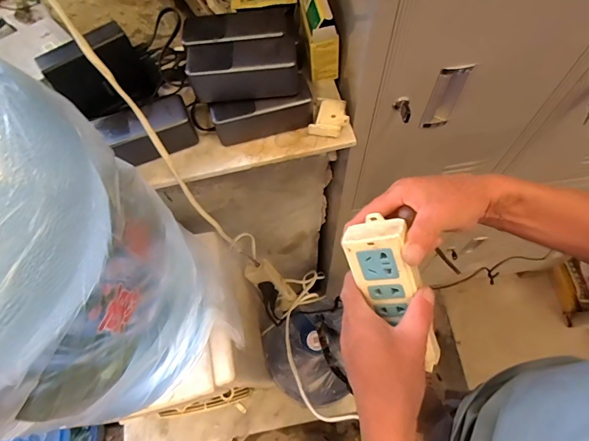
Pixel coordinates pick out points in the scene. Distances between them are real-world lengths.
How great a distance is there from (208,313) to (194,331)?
0.027m

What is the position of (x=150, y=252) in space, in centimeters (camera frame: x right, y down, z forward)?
(-13.1, 2.9, 33.3)

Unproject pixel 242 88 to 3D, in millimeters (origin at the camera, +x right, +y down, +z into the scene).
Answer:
(-64, -163, 454)

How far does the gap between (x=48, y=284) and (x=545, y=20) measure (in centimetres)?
56.7

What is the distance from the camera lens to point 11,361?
0.209 m

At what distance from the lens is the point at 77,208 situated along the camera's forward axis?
22.5 centimetres

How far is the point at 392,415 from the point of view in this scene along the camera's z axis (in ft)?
0.927

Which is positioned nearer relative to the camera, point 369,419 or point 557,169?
point 369,419

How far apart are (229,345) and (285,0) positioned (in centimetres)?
54.7

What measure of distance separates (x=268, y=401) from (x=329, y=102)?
106.0 cm

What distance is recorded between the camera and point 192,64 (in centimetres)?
44.2

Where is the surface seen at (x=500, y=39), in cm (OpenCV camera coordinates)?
(27.0, -23.8, 48.2)

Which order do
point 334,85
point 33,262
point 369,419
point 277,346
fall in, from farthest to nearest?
point 277,346 > point 334,85 > point 369,419 > point 33,262

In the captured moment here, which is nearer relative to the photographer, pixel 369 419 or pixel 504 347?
pixel 369 419

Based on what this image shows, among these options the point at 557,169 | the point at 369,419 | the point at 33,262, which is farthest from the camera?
the point at 557,169

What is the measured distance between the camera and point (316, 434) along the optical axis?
1192mm

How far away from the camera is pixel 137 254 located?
31.3 centimetres

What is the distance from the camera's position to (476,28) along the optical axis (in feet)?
1.563

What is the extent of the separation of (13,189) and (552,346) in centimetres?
162.9

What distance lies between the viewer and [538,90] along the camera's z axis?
533mm

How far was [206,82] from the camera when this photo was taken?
0.444 meters

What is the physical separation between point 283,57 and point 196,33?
12.4 cm
